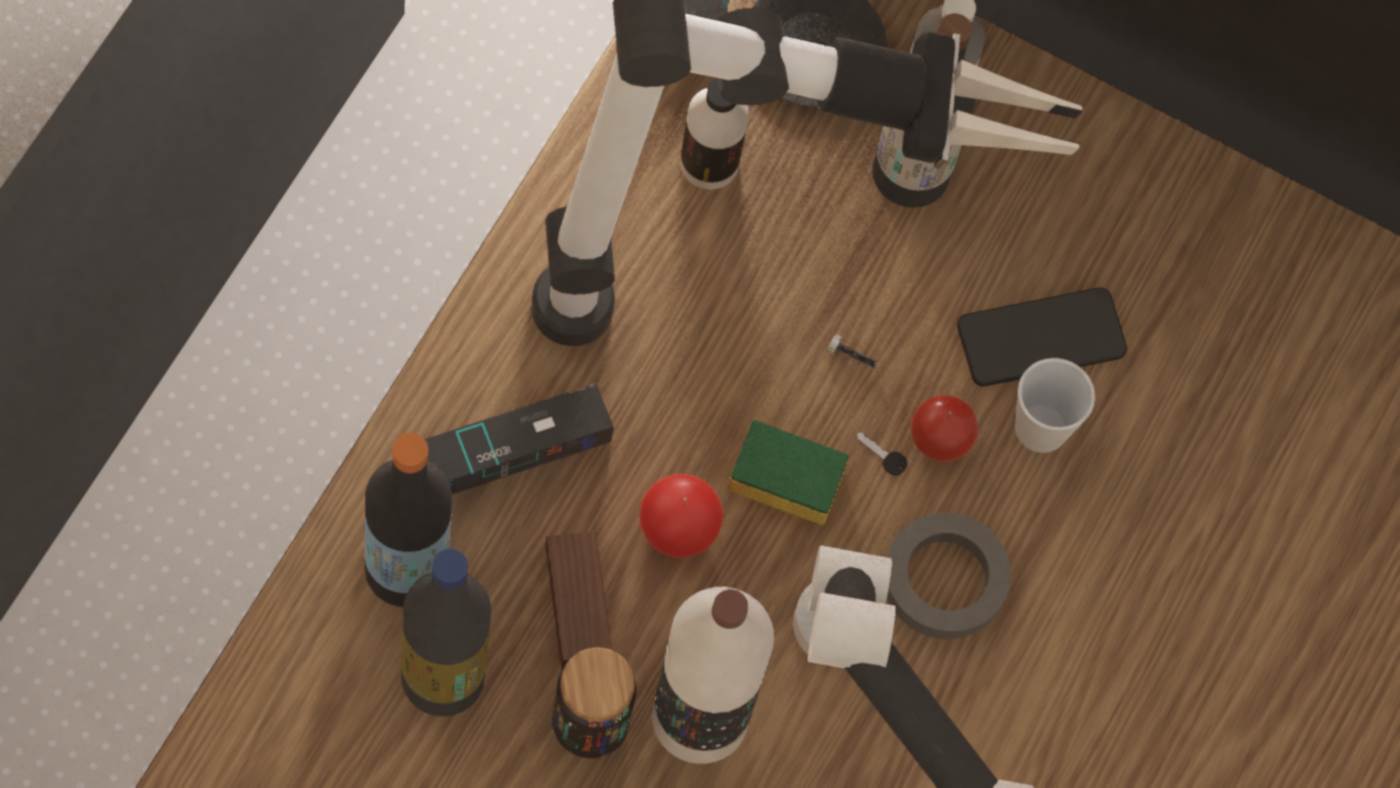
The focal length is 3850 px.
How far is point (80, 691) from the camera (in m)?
4.139
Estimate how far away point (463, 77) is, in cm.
445.2
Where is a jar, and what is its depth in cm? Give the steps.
Position in the image: (594, 703)
Edge pixels: (555, 696), (632, 709)
Size in the image = sqrt((632 - 555)**2 + (709 - 696)**2) = 78 px
Actual size ~ 6.9 cm
Distance from the camera = focal length * actual size / size in the image = 3850 * 6.9 / 78 = 340.6 cm
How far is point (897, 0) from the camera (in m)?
3.790
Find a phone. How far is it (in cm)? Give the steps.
Position in the image: (1041, 335)
Edge pixels: (964, 352), (1118, 321)
Size in the image = sqrt((1118 - 964)**2 + (352 - 321)**2) = 157 px
Actual size ~ 15.3 cm
Distance from the camera = focal length * actual size / size in the image = 3850 * 15.3 / 157 = 375.2 cm
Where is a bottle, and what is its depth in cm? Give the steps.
Position in the image: (445, 637)
Edge pixels: (402, 630), (488, 635)
Size in the image = sqrt((488 - 402)**2 + (635 - 630)**2) = 86 px
Actual size ~ 7.4 cm
Distance from the camera = focal length * actual size / size in the image = 3850 * 7.4 / 86 = 331.3 cm
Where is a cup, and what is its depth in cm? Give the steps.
Position in the image: (1052, 403)
Edge pixels: (1017, 434), (1081, 369)
Size in the image = sqrt((1081 - 1017)**2 + (434 - 369)**2) = 91 px
Actual size ~ 8.5 cm
Distance from the camera = focal length * actual size / size in the image = 3850 * 8.5 / 91 = 359.6 cm
